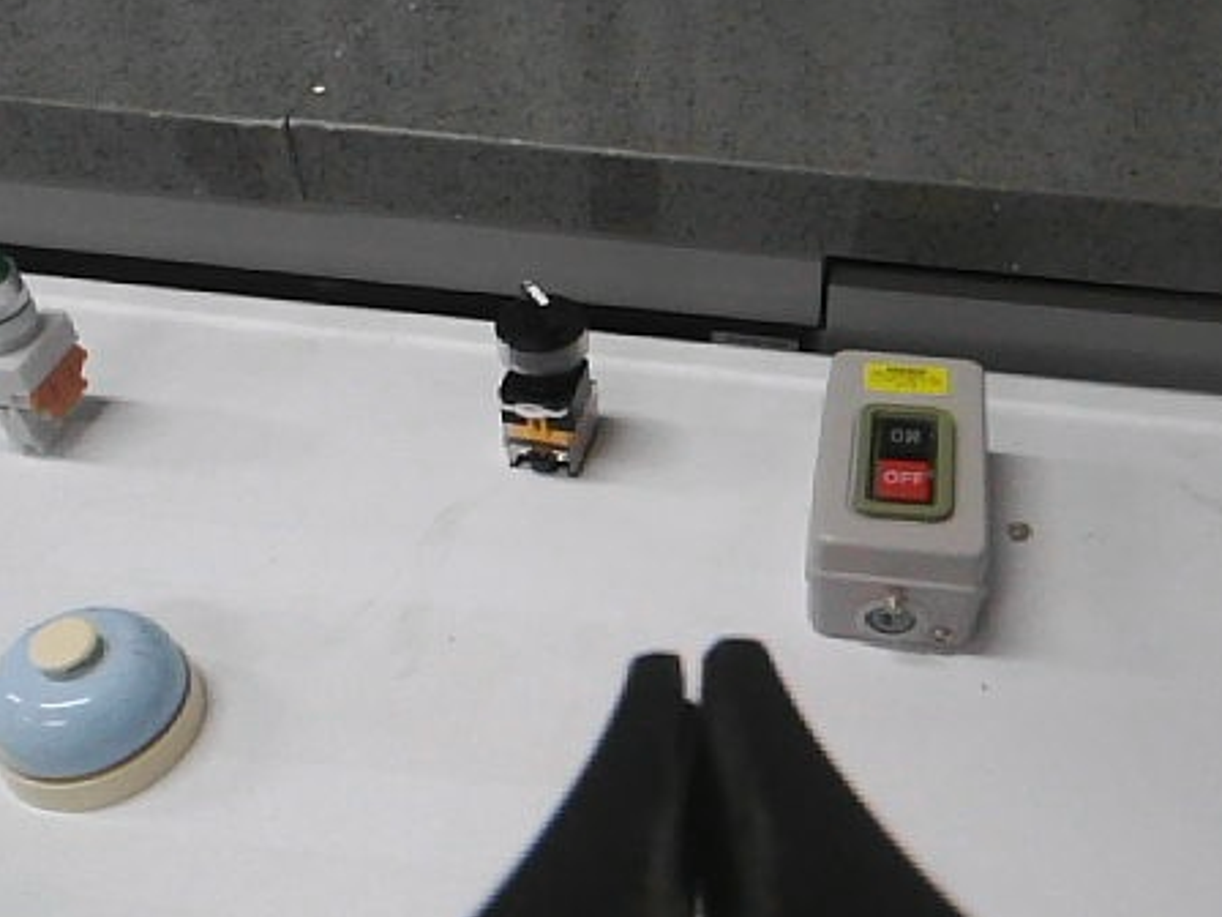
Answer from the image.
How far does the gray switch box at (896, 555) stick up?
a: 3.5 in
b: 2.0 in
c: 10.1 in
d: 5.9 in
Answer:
b
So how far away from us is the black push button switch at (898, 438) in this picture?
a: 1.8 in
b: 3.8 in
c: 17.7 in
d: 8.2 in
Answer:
c
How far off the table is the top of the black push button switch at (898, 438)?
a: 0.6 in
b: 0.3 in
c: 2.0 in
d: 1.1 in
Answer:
c
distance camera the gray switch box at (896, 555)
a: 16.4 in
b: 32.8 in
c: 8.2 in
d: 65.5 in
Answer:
a
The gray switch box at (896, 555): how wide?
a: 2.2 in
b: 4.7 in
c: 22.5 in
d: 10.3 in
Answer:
a
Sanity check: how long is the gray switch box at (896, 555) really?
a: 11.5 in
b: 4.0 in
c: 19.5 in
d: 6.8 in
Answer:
b
